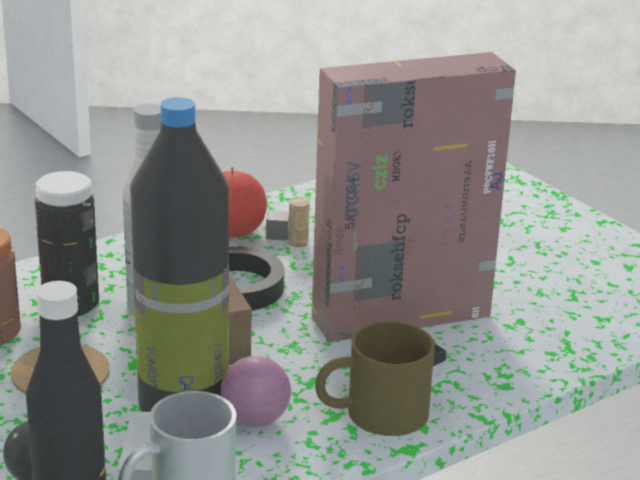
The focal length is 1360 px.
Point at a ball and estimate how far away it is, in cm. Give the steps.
Pixel: (257, 390)
Edges: (238, 360), (275, 419)
Size in pixels = √((275 - 238)² + (419 - 360)²) = 70 px
True size ≈ 6.5 cm
Distance = focal length · true size / size in pixels = 1360 · 6.5 / 70 = 126.3 cm
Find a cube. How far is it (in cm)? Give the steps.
Pixel: (277, 225)
Edges: (277, 211), (277, 239)
Size in pixels = 239 - 211 = 28 px
True size ≈ 3.3 cm
Distance = focal length · true size / size in pixels = 1360 · 3.3 / 28 = 160.3 cm
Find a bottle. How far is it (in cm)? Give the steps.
Pixel: (64, 395)
Edges: (29, 383), (97, 379)
Size in pixels = √((97 - 29)² + (383 - 379)²) = 68 px
True size ≈ 5.3 cm
Distance = focal length · true size / size in pixels = 1360 · 5.3 / 68 = 106.0 cm
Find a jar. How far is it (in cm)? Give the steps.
Pixel: (68, 235)
Edges: (38, 245), (96, 241)
Size in pixels = √((96 - 38)² + (245 - 241)²) = 58 px
True size ≈ 6.0 cm
Distance = focal length · true size / size in pixels = 1360 · 6.0 / 58 = 140.7 cm
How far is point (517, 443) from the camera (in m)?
2.867
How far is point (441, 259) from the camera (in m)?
1.426
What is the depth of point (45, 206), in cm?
139.6
